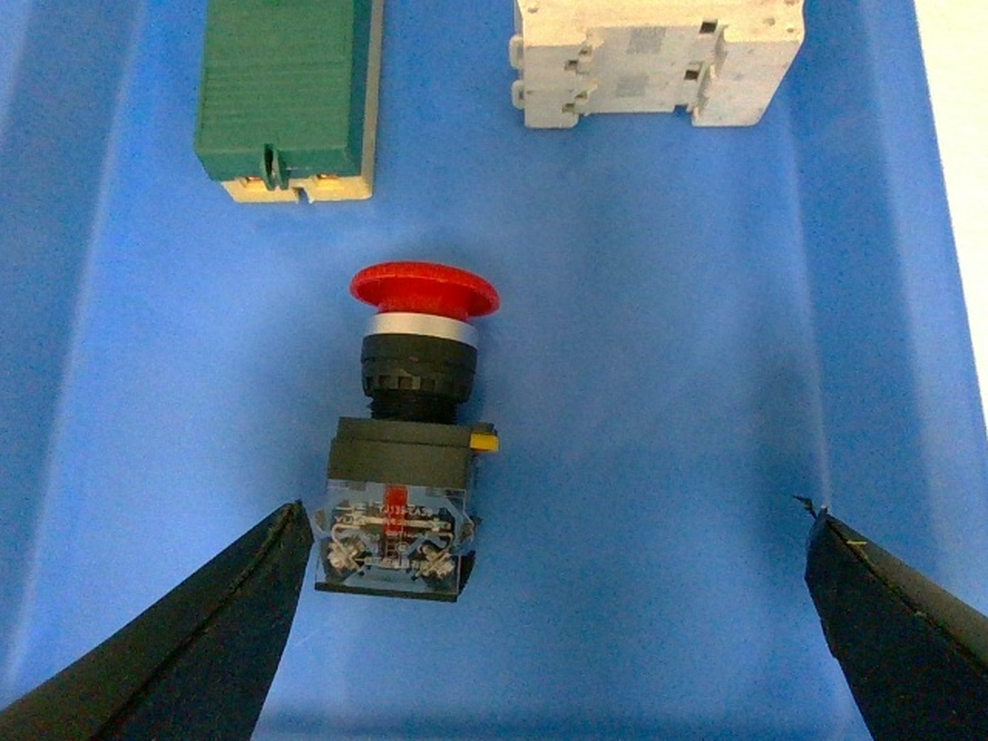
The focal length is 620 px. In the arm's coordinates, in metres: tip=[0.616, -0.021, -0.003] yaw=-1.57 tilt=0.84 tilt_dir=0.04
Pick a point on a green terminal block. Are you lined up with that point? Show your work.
Green terminal block: at (289, 93)
Going straight down, the gripper lands at: (533, 536)
Gap right in the picture ≈ -0.067 m
Gap up in the picture ≈ 0.113 m
Picture right, in the arm's axes = (cos(yaw), sin(yaw)) = (cos(-1.57), sin(-1.57)) = (0.001, -1.000)
Picture up, in the arm's axes = (-sin(yaw), cos(yaw)) = (1.000, 0.001)
Move = gap right × picture right + gap up × picture up = -0.067 × (0.001, -1.000) + 0.113 × (1.000, 0.001) = (0.113, 0.067) m
New position = tip + move = (0.616, -0.021) + (0.113, 0.067) = (0.729, 0.046) m
Distance to move = √(0.113² + 0.067²) = 0.131 m
Lined up (within 0.02 m)? 0.131 ≥ 0.02, so no
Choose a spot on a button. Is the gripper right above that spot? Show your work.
Button: at (405, 440)
Going straight down, the gripper lands at: (533, 536)
Gap right in the picture ≈ -0.031 m
Gap up in the picture ≈ 0.018 m
Picture right, in the arm's axes = (cos(yaw), sin(yaw)) = (cos(-1.57), sin(-1.57)) = (0.001, -1.000)
Picture up, in the arm's axes = (-sin(yaw), cos(yaw)) = (1.000, 0.001)
Move = gap right × picture right + gap up × picture up = -0.031 × (0.001, -1.000) + 0.018 × (1.000, 0.001) = (0.018, 0.031) m
New position = tip + move = (0.616, -0.021) + (0.018, 0.031) = (0.634, 0.010) m
Distance to move = √(0.018² + 0.031²) = 0.036 m
Lined up (within 0.02 m)? 0.036 ≥ 0.02, so no
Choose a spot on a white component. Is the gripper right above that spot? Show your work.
White component: at (656, 64)
Going straight down, the gripper lands at: (533, 536)
Gap right in the picture ≈ 0.033 m
Gap up in the picture ≈ 0.126 m
Picture right, in the arm's axes = (cos(yaw), sin(yaw)) = (cos(-1.57), sin(-1.57)) = (0.001, -1.000)
Picture up, in the arm's axes = (-sin(yaw), cos(yaw)) = (1.000, 0.001)
Move = gap right × picture right + gap up × picture up = 0.033 × (0.001, -1.000) + 0.126 × (1.000, 0.001) = (0.126, -0.033) m
New position = tip + move = (0.616, -0.021) + (0.126, -0.033) = (0.742, -0.054) m
Distance to move = √(0.126² + (-0.033)²) = 0.130 m
Lined up (within 0.02 m)? 0.130 ≥ 0.02, so no
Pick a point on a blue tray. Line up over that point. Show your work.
Blue tray: at (695, 388)
Going straight down, the gripper lands at: (533, 536)
Gap right in the picture ≈ 0.045 m
Gap up in the picture ≈ 0.041 m
Picture right, in the arm's axes = (cos(yaw), sin(yaw)) = (cos(-1.57), sin(-1.57)) = (0.001, -1.000)
Picture up, in the arm's axes = (-sin(yaw), cos(yaw)) = (1.000, 0.001)
Move = gap right × picture right + gap up × picture up = 0.045 × (0.001, -1.000) + 0.041 × (1.000, 0.001) = (0.041, -0.045) m
New position = tip + move = (0.616, -0.021) + (0.041, -0.045) = (0.657, -0.066) m
Distance to move = √(0.041² + (-0.045)²) = 0.061 m
Lined up to begin with (within 0.02 m)? 0.061 ≥ 0.02, so no
